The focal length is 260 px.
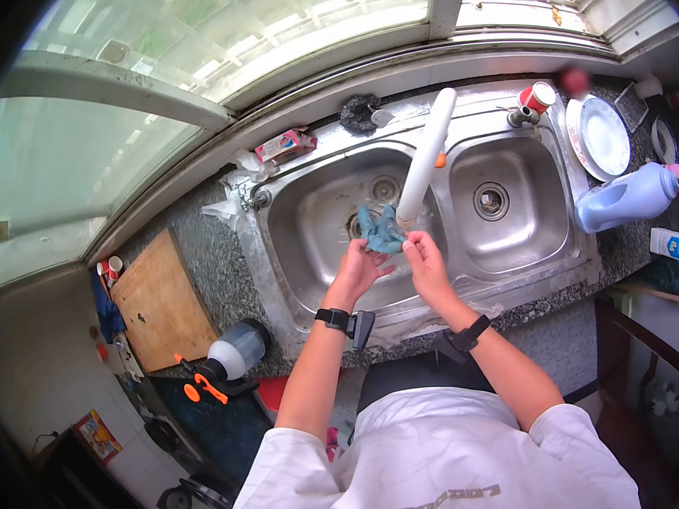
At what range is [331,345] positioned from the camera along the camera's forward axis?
41.5 cm

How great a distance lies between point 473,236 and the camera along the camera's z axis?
64.1 cm

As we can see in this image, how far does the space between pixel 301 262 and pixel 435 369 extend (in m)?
0.46

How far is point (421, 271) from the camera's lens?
1.296 feet

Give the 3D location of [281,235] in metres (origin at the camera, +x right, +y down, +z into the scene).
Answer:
(-0.148, -0.049, 0.653)

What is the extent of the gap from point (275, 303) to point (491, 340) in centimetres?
49.9

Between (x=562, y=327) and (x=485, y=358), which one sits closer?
(x=485, y=358)

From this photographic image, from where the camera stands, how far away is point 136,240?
716 millimetres

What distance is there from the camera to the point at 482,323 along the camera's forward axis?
358 millimetres

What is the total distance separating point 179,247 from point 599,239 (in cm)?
115.8

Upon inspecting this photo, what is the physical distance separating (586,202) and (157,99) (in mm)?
815

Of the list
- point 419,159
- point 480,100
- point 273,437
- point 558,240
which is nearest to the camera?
point 419,159

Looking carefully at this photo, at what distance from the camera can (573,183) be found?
407 millimetres

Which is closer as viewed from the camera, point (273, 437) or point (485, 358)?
point (273, 437)

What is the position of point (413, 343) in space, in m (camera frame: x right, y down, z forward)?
(0.173, 0.211, 0.576)

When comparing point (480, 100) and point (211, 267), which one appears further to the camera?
point (211, 267)

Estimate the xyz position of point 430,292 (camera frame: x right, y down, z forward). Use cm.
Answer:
(14.1, 5.9, 38.8)

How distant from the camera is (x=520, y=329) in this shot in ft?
3.77

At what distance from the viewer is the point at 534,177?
533 millimetres

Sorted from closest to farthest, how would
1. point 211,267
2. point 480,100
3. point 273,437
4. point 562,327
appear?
1. point 273,437
2. point 480,100
3. point 211,267
4. point 562,327

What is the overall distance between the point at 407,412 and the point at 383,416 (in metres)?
0.06

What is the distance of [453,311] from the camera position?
37.3cm

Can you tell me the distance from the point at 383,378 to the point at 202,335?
1.802 ft
